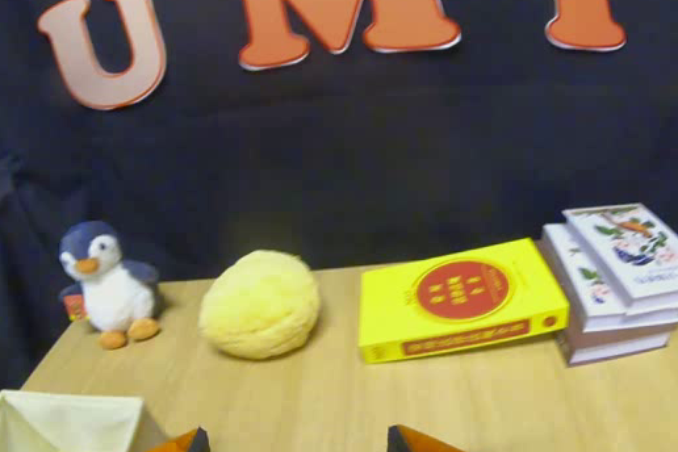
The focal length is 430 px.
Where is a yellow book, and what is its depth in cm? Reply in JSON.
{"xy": [460, 298], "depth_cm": 52.0}
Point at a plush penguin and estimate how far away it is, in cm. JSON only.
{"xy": [111, 284], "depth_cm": 65.7}
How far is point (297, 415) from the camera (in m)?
0.473
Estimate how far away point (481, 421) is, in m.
0.405
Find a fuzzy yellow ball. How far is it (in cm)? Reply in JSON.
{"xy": [259, 304], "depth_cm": 55.3}
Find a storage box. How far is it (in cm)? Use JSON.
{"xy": [32, 447], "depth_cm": 35.6}
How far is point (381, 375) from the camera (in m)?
0.500
